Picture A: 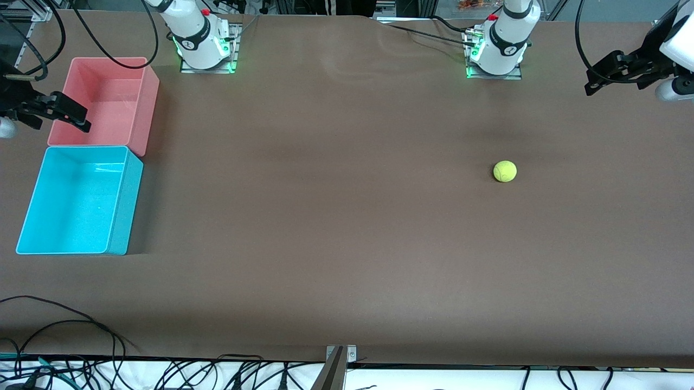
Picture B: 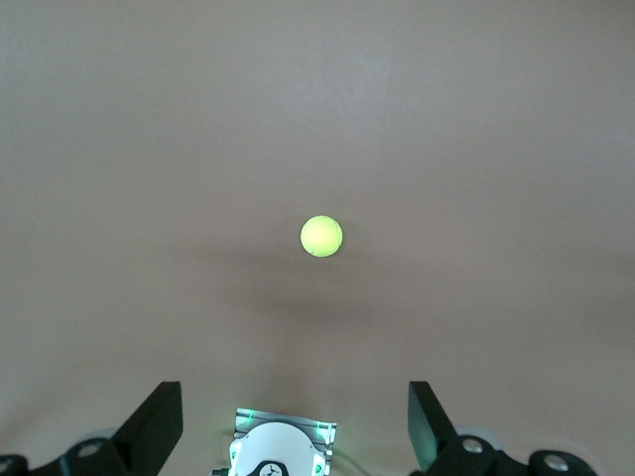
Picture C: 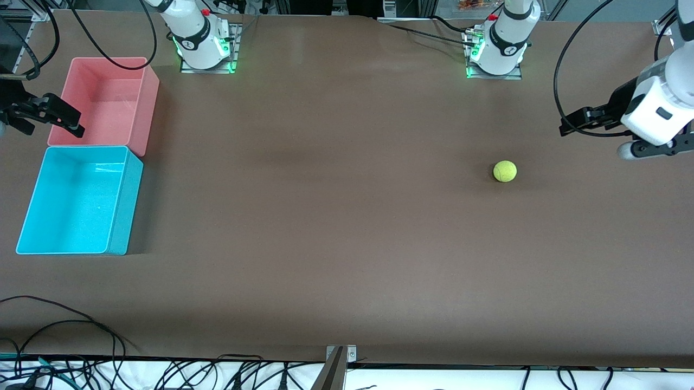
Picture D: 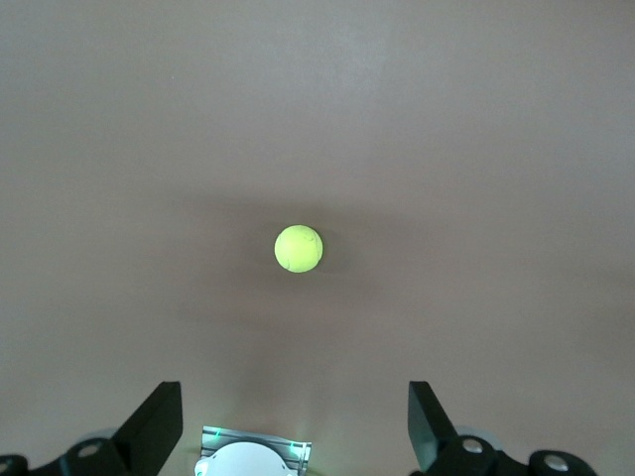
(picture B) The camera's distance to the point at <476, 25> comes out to 56 cm.
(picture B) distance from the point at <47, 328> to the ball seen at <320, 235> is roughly 55 cm
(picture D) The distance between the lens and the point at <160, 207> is 55 cm.
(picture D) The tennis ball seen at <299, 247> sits 52 cm from the camera.
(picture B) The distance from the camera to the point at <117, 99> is 61 cm.
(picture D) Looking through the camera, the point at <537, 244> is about 56 cm away.
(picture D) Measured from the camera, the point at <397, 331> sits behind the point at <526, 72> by 12 cm.
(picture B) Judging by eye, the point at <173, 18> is 58 cm from the camera.
